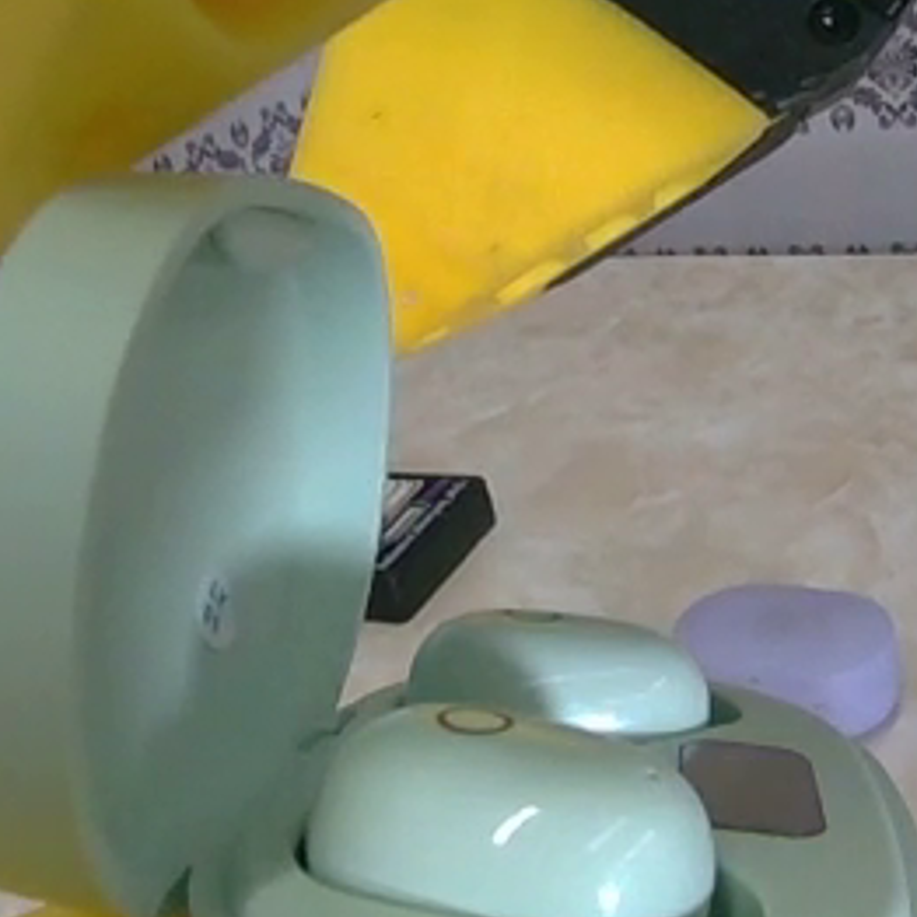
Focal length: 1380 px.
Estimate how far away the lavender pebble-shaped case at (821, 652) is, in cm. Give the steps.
Physical size: about 5.8 cm
Endpoints: (693, 604), (900, 682)
Size in the image = sqrt((900 - 693)^2 + (682 - 604)^2) = 221 px
Depth = focal length * physical size / size in the image = 1380 * 5.8 / 221 = 36.2 cm
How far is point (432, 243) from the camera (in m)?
0.17
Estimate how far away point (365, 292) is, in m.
0.10
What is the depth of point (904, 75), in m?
0.71
